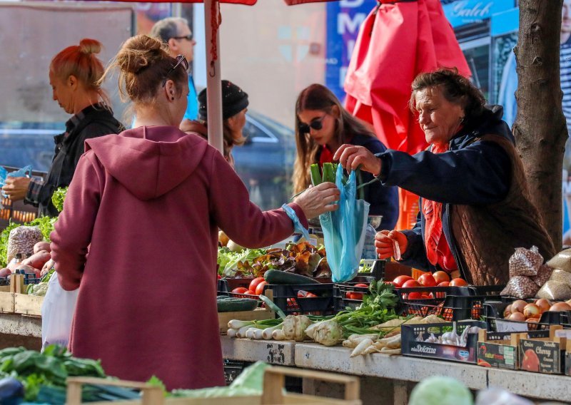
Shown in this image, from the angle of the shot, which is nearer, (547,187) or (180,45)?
(547,187)

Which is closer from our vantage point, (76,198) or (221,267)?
(76,198)

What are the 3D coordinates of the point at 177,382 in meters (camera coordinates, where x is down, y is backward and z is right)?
(0.61, -5.21, -0.36)

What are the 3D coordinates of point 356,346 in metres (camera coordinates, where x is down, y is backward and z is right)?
(0.56, -6.07, 0.28)

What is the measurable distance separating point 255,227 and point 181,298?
0.43m

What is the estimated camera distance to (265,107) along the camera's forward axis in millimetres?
15433

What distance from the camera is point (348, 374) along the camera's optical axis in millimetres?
6298

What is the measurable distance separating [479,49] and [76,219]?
8.59m

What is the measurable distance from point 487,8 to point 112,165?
841 cm

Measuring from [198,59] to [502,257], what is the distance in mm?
8213

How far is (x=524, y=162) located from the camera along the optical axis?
9152 mm

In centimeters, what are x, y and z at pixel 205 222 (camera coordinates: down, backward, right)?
(7, -547, -28)

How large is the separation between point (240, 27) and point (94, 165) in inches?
402

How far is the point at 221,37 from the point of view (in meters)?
15.6

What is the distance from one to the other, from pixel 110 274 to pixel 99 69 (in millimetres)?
5031

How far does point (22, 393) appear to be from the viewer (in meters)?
3.56

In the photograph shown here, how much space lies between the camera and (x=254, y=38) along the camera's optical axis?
611 inches

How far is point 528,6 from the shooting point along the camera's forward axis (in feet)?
29.9

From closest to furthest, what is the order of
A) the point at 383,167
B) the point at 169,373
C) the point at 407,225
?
the point at 169,373
the point at 383,167
the point at 407,225

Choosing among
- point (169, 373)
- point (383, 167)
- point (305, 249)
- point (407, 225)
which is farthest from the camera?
point (407, 225)

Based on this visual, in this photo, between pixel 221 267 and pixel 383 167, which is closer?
pixel 383 167

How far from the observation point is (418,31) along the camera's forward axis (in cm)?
1147

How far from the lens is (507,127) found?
796 centimetres
